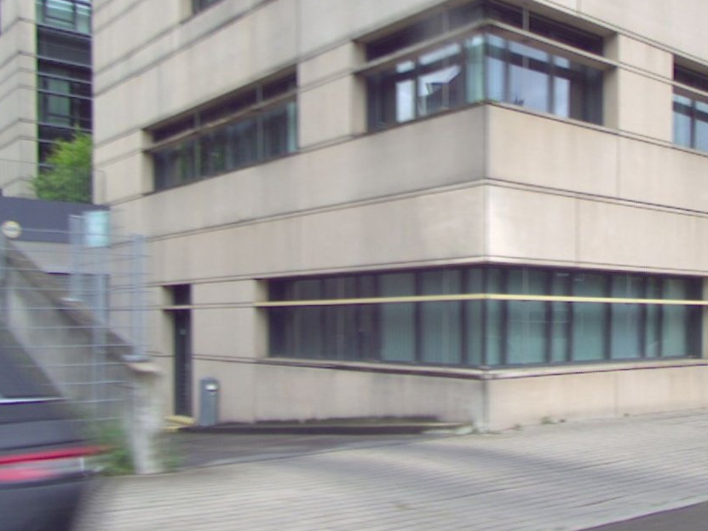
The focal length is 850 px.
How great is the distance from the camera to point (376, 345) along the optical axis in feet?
53.5

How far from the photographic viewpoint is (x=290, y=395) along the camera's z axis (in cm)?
1770

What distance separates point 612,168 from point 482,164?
3236 millimetres

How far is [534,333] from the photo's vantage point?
15.0m

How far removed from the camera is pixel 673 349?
1751 cm

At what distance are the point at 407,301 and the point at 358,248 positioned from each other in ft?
4.36

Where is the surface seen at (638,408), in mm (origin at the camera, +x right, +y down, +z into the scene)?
(5395, 2595, 15573)

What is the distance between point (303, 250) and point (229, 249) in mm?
3042

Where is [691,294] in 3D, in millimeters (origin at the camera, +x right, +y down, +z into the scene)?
(6834, 559, 16773)

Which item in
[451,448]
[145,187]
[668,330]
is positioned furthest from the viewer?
[145,187]

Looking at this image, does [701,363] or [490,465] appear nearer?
[490,465]

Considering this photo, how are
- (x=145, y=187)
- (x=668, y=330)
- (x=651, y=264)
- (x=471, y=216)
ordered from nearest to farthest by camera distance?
(x=471, y=216) → (x=651, y=264) → (x=668, y=330) → (x=145, y=187)

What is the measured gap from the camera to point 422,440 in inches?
467

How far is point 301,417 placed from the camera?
1737 centimetres

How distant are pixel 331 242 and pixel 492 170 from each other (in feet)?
14.1

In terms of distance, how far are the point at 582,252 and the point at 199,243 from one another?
32.8 ft

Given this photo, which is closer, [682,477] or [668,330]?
[682,477]

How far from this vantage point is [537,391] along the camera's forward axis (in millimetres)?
13813

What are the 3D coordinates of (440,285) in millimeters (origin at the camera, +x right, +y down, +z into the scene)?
(1559, 349, 15173)

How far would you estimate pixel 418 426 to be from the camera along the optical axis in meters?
13.8

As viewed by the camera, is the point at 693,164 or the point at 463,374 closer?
the point at 463,374

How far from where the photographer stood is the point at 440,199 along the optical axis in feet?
46.5

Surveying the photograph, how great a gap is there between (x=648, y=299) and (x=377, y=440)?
7.60 meters
